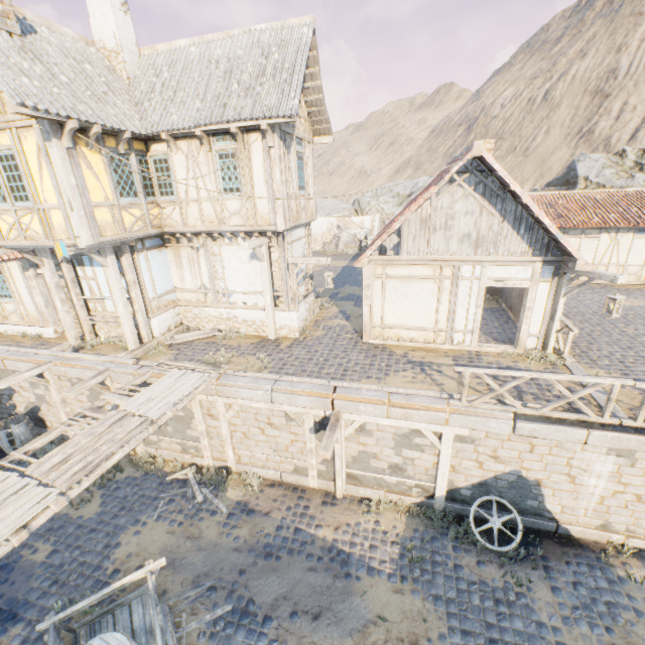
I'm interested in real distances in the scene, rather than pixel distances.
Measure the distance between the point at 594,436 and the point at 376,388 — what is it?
4.85 m

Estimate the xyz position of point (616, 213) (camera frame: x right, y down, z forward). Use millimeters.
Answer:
(14532, -5409, 15953)

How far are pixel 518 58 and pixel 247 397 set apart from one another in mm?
101150

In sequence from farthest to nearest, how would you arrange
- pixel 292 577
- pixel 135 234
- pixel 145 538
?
pixel 135 234
pixel 145 538
pixel 292 577

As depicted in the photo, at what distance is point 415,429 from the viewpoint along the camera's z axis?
8289 mm

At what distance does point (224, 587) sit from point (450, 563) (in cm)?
537

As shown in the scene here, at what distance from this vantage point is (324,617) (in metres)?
6.85

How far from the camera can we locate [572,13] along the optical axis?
66.5 metres

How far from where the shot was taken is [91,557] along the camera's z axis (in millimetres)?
8195

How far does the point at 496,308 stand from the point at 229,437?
12.1 metres

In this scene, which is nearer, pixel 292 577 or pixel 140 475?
pixel 292 577

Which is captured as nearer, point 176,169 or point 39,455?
point 176,169

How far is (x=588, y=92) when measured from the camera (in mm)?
46438

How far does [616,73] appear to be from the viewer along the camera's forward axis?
145ft

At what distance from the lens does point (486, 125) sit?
5869cm

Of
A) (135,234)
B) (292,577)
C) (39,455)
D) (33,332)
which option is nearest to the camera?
(292,577)

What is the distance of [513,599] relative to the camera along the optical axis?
23.0 ft

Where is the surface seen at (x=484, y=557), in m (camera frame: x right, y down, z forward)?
(3.92, 5.70, 7.81)

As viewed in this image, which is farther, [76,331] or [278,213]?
[76,331]

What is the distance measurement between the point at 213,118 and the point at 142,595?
11780 mm

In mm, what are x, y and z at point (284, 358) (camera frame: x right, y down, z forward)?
(-1263, 1195, 10773)

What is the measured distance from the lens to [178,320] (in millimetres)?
13148

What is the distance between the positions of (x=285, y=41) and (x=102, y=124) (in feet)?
19.3
